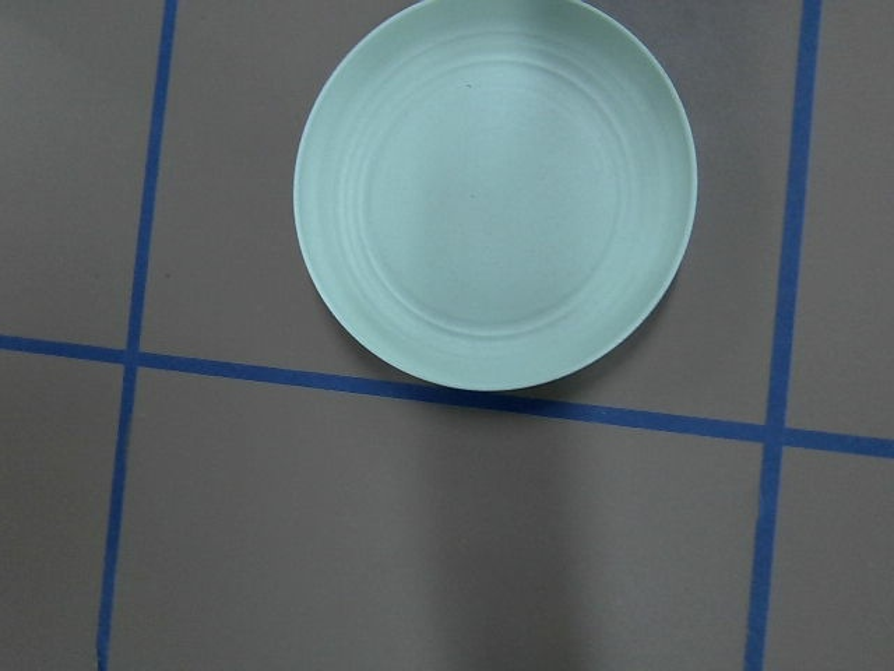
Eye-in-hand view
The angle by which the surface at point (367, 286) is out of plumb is 63°.
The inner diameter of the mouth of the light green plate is 22 centimetres.
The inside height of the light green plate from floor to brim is 2 centimetres.
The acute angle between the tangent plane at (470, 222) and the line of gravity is 88°.
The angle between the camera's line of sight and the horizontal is 79°.
